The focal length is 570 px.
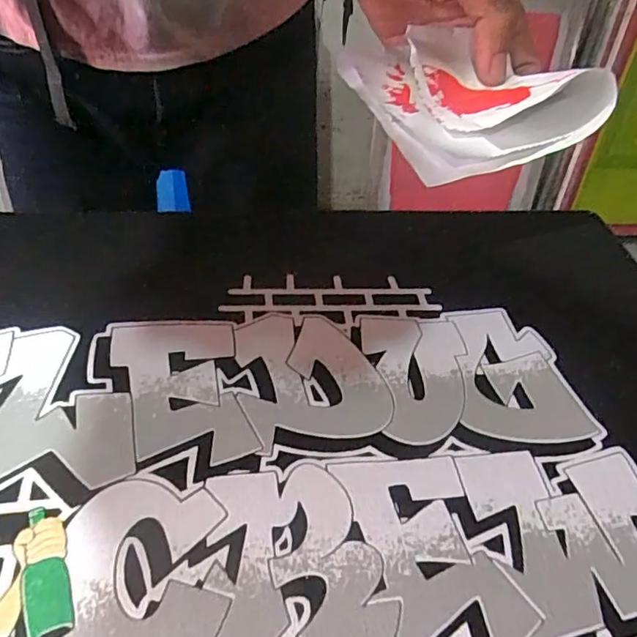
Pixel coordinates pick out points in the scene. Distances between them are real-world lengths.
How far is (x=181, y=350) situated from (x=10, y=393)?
55mm

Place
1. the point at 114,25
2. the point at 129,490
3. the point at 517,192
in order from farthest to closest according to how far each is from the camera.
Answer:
1. the point at 517,192
2. the point at 114,25
3. the point at 129,490

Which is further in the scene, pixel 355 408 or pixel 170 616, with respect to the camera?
pixel 355 408

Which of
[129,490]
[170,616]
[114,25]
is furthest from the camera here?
[114,25]

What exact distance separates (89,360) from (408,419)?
110mm

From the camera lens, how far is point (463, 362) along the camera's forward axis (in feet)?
0.680

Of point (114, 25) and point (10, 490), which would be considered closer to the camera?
point (10, 490)

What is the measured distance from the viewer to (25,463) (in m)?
0.165

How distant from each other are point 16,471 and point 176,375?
0.054 meters

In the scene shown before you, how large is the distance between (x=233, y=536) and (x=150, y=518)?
2.4cm

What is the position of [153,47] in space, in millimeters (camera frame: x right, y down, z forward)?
(-137, -224, 468)

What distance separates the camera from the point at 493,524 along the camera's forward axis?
0.533 feet

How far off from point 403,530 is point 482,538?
0.022 metres

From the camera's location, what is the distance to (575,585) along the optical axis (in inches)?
5.98

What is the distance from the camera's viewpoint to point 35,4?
0.442m

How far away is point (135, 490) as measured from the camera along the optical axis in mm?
162

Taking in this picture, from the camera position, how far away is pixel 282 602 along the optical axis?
0.144 meters

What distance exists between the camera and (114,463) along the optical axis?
0.550 feet

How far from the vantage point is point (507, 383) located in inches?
7.89

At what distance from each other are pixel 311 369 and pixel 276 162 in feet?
1.519

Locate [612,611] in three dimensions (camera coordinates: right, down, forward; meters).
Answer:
(0.077, 0.076, 0.147)

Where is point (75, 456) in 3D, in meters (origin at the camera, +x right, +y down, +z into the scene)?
(-0.072, 0.041, 0.168)

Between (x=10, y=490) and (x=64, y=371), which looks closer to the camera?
(x=10, y=490)
